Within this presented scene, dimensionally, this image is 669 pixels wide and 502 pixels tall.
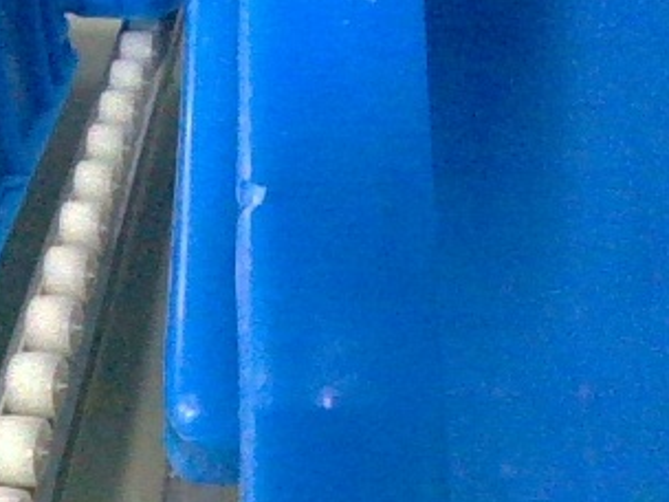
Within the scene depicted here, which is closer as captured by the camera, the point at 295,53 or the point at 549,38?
the point at 295,53

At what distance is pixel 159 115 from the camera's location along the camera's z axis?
555 mm

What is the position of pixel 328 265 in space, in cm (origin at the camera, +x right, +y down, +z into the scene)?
(-0.1, 0.1, 6.9)

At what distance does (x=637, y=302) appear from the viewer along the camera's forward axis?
244 millimetres

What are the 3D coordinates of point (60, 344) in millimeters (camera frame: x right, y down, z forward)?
(-126, 43, 396)

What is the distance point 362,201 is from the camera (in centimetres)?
7.1

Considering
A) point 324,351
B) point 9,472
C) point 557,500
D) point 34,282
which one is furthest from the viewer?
point 34,282

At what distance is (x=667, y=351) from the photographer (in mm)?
240

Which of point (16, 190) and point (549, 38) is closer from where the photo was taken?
point (549, 38)

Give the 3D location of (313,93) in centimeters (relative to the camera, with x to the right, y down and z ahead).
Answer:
(-0.2, -1.3, 7.4)

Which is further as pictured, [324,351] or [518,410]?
[518,410]

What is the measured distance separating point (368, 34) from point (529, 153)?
0.609ft

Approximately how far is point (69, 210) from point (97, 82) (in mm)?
146

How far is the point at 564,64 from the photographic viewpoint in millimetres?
267

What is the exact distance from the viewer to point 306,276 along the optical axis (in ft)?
0.224

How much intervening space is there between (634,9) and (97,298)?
0.272m

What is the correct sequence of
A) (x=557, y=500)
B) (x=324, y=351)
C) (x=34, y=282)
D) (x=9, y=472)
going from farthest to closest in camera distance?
(x=34, y=282), (x=9, y=472), (x=557, y=500), (x=324, y=351)

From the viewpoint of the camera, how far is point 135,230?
1.589 ft

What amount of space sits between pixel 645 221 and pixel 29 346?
270 mm

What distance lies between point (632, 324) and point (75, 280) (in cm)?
27.5

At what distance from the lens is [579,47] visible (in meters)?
0.269

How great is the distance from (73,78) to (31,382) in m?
0.259

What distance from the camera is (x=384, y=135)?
74mm
